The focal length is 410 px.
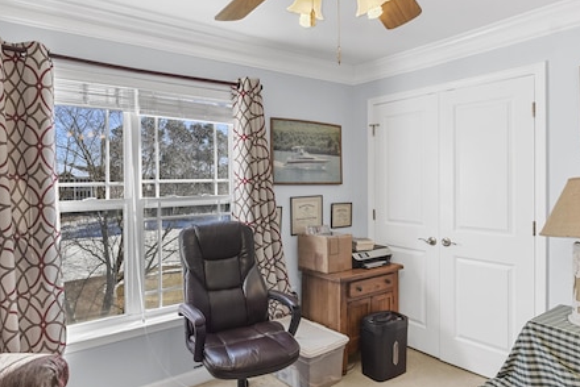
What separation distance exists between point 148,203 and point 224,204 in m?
0.61

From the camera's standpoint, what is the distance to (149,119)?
272 centimetres

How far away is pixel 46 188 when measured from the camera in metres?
2.12

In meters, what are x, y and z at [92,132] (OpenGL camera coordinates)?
(-1.22, 0.38, -2.50)

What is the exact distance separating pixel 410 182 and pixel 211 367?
228 cm

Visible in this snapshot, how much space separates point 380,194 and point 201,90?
1841 millimetres

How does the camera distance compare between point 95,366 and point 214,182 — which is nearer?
point 95,366

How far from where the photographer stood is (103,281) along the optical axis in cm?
255

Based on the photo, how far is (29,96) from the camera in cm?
210

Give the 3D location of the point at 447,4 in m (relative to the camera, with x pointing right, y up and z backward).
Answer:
(0.91, 1.10, -2.61)

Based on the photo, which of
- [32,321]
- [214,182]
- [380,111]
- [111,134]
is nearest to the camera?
[32,321]

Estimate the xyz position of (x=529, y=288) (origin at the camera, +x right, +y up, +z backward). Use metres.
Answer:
(1.59, -0.65, -2.86)

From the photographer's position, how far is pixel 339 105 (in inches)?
151

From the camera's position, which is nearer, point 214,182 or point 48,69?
point 48,69

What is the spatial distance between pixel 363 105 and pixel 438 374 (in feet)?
7.65

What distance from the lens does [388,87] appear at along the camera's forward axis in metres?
3.70

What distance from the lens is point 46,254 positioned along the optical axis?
2099 mm

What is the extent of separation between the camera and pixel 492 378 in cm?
280

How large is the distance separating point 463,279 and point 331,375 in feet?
4.09

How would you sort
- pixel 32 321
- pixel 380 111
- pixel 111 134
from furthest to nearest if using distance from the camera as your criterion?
1. pixel 380 111
2. pixel 111 134
3. pixel 32 321

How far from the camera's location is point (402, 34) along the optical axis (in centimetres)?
309

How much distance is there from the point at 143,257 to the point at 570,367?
8.18ft

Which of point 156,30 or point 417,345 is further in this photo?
point 417,345
